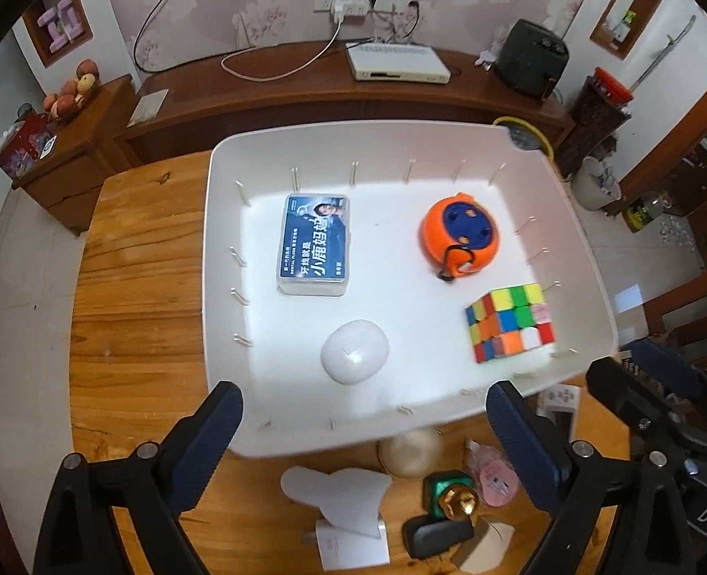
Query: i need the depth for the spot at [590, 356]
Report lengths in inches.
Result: Estimated at 8.0 inches.
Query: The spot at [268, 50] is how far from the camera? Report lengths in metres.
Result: Somewhere near 0.870 metres.
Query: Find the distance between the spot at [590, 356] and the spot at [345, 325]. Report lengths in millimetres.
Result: Estimated: 217 millimetres.
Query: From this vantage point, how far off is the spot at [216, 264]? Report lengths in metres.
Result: Maybe 0.201 metres.
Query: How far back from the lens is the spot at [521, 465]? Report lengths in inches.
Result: About 2.9 inches from the camera.
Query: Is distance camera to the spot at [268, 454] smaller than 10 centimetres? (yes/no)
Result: No
